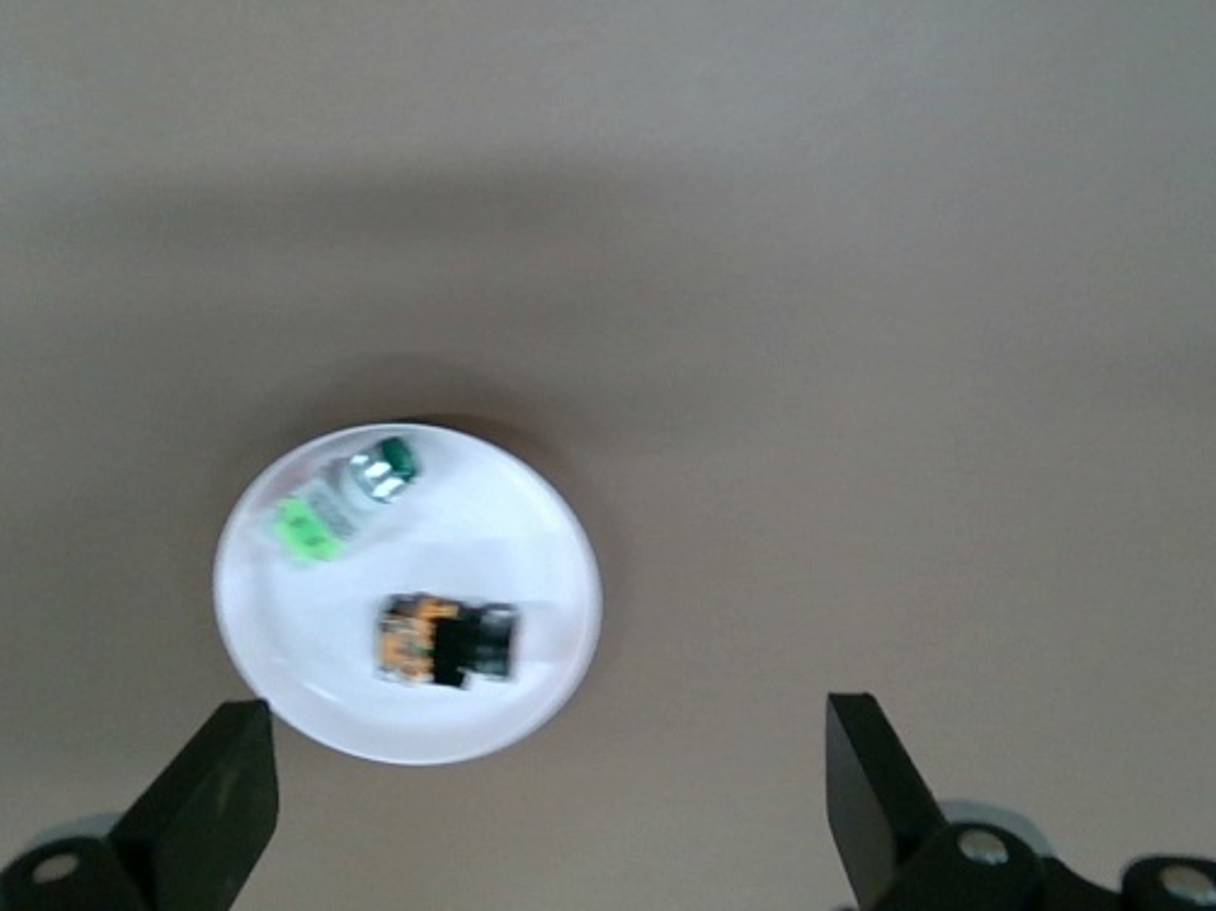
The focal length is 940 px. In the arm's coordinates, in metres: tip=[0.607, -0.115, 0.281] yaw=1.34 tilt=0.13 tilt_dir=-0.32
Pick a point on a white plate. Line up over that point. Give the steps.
White plate: at (478, 531)
Going straight down, the gripper lands at: (588, 349)
Gap right in the picture ≈ -0.057 m
Gap up in the picture ≈ -0.091 m
Picture right, in the arm's axes = (cos(yaw), sin(yaw)) = (cos(1.34), sin(1.34)) = (0.229, 0.973)
Picture up, in the arm's axes = (-sin(yaw), cos(yaw)) = (-0.973, 0.229)
Move = gap right × picture right + gap up × picture up = -0.057 × (0.229, 0.973) + (-0.091) × (-0.973, 0.229) = (0.075, -0.076) m
Target = tip + move = (0.607, -0.115) + (0.075, -0.076) = (0.682, -0.191) m
Distance to move = √(0.075² + (-0.076)²) = 0.107 m
Already lined up (within 0.02 m)? 0.107 ≥ 0.02, so no
